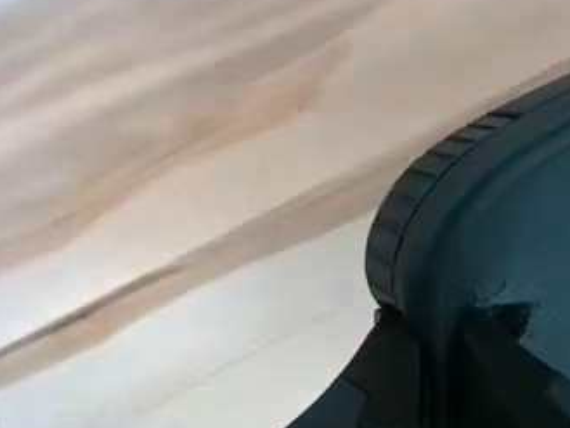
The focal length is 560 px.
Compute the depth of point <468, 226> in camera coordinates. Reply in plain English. Its depth is about 9.9 centimetres.
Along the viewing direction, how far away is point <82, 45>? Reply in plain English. That's 18.4 centimetres.
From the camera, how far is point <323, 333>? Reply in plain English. Depth: 22.0 centimetres.
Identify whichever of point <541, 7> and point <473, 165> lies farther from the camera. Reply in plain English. point <541, 7>
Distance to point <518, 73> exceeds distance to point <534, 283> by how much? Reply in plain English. Point <518, 73> is 7.6 centimetres farther back.
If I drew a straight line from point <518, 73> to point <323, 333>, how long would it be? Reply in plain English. Looks like 12.6 centimetres.
